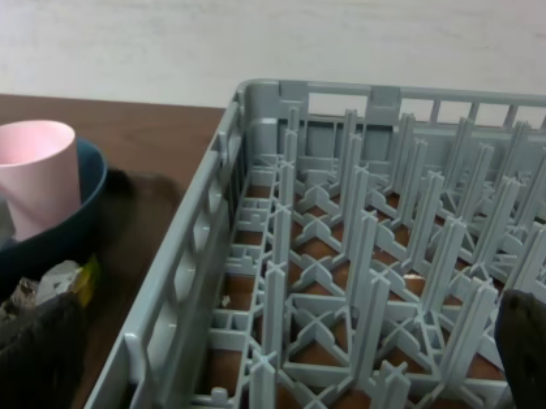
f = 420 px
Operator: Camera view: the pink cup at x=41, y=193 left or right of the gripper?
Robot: Left
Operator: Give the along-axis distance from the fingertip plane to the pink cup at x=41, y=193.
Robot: About 20.0 cm
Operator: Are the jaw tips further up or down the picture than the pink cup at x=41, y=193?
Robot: Down
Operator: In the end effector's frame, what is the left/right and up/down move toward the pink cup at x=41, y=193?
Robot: Left: 17.7 cm / down: 7.0 cm
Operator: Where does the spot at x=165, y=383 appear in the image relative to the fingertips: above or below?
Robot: Below
